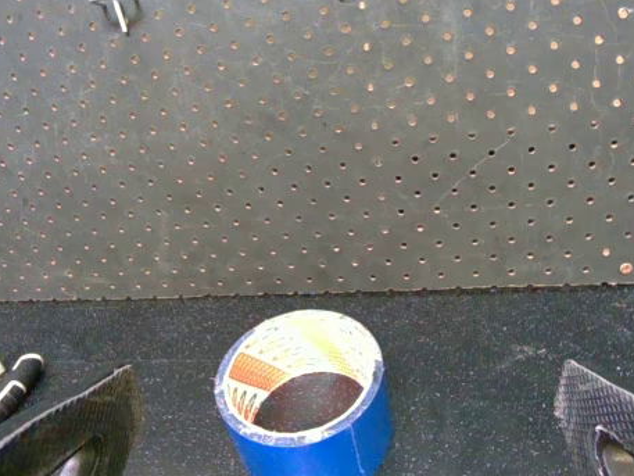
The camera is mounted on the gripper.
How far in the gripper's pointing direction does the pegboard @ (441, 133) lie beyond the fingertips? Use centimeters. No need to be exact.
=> ~22 cm
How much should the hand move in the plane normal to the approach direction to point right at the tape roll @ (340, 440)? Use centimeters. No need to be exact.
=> 1 cm left, 11 cm down
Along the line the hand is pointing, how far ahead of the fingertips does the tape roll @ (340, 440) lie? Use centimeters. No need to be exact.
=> ~6 cm
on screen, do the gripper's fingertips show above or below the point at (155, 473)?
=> above
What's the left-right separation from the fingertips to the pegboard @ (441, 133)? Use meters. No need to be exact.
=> 0.06 m right
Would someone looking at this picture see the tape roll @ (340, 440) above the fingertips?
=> no
